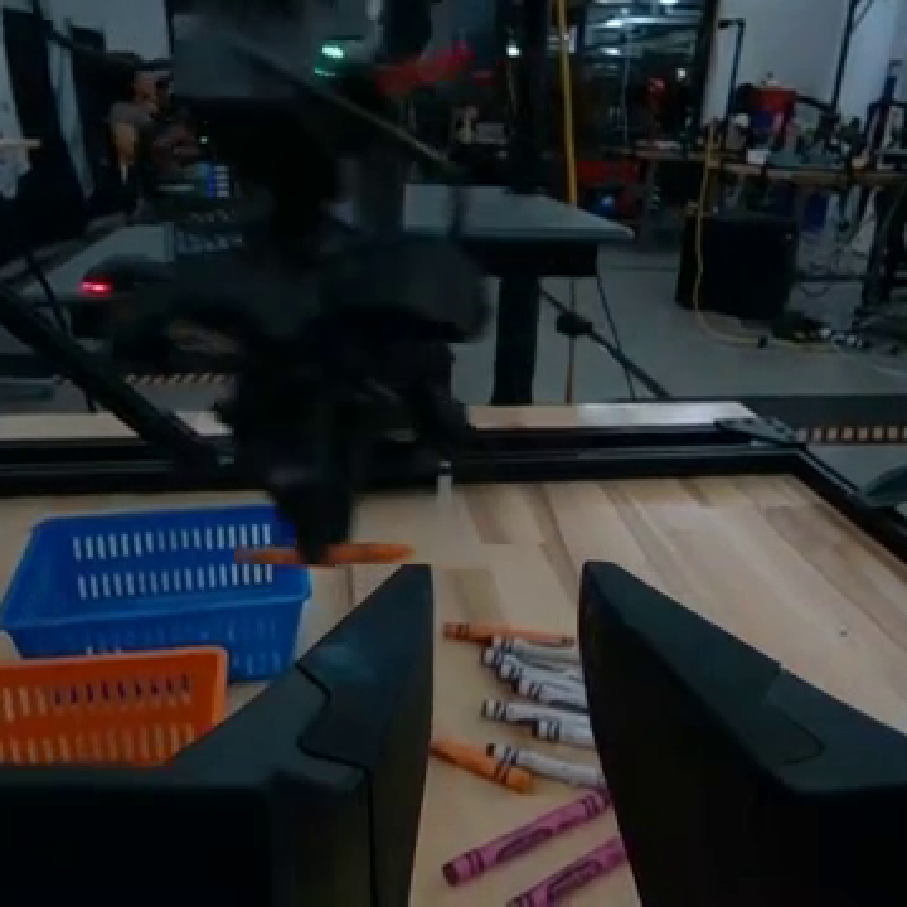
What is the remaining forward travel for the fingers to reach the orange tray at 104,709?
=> 0.211 metres
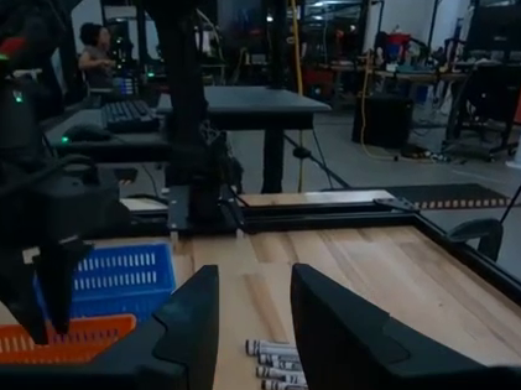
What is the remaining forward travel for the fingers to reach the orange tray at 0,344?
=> 0.205 metres
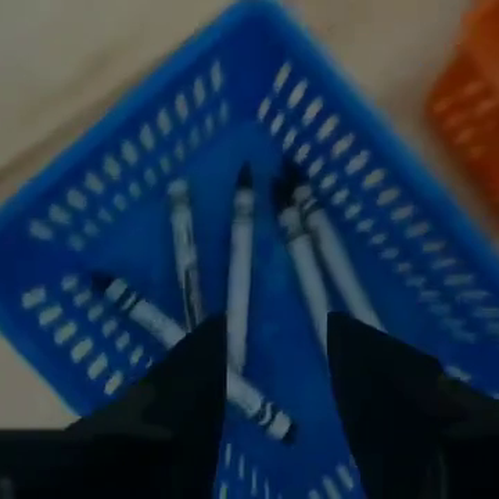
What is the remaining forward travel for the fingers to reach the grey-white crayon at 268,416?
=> 0.043 metres
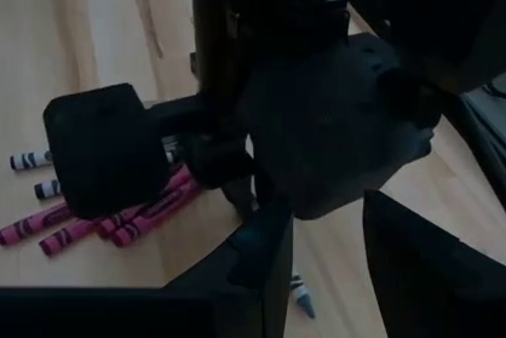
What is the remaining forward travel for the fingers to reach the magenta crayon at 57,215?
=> 0.095 metres
